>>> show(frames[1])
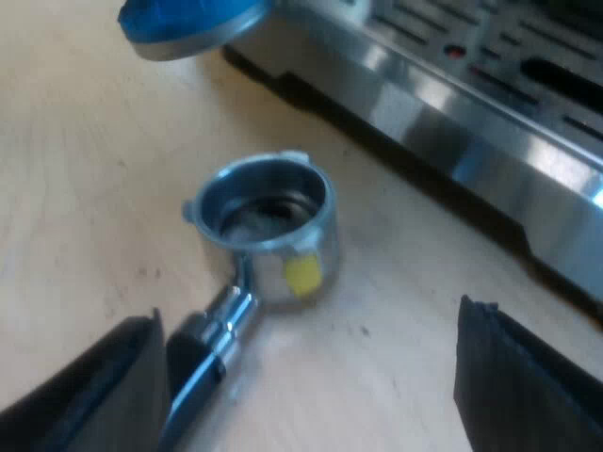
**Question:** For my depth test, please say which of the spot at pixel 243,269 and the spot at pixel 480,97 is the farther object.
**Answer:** I think the spot at pixel 480,97.

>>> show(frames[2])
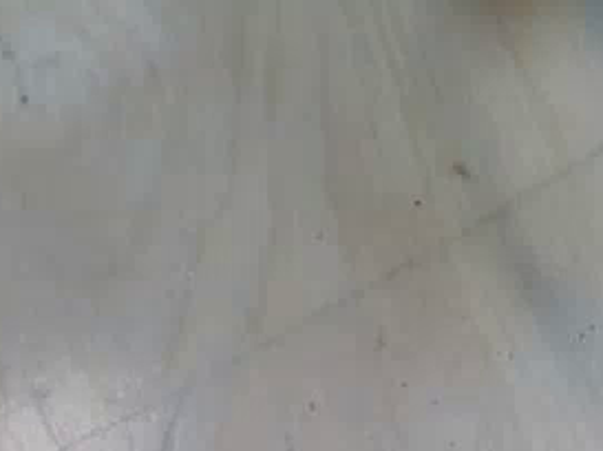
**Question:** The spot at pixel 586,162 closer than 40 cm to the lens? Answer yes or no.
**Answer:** Yes

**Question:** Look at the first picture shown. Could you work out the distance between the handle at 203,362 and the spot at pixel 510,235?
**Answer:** About 15.5 cm.

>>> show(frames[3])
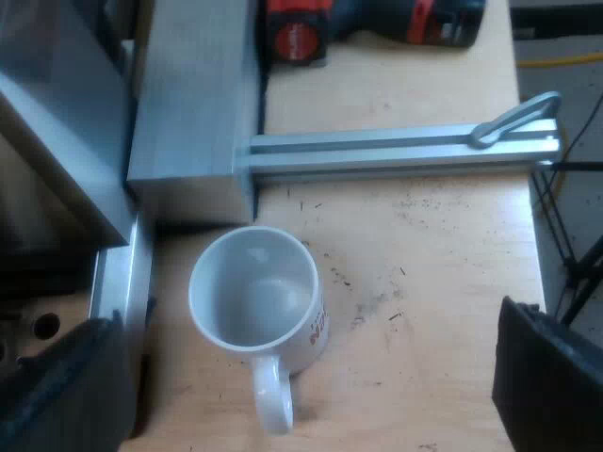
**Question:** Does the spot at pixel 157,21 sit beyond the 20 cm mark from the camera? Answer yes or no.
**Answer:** Yes

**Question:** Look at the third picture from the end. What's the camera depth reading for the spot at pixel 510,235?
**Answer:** That's 26.7 cm.

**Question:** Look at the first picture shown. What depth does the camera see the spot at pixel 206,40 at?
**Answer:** Close to 16.9 cm.

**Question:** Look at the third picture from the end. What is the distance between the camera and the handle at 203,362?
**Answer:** Its depth is about 18.7 cm.

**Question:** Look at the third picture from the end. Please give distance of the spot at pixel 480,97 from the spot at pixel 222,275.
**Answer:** They're about 13.2 cm apart.

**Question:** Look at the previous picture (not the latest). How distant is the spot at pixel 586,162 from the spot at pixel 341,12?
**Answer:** My estimate is 6.7 cm.

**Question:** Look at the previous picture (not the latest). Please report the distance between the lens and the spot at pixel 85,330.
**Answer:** The camera is 26.6 cm from the spot at pixel 85,330.

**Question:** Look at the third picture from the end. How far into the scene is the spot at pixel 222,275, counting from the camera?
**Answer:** The spot at pixel 222,275 sits about 23.6 cm away.

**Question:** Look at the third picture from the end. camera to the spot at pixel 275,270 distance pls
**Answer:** 21.5 cm or so.

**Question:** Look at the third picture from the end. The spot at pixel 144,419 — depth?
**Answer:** Roughly 9.9 cm.

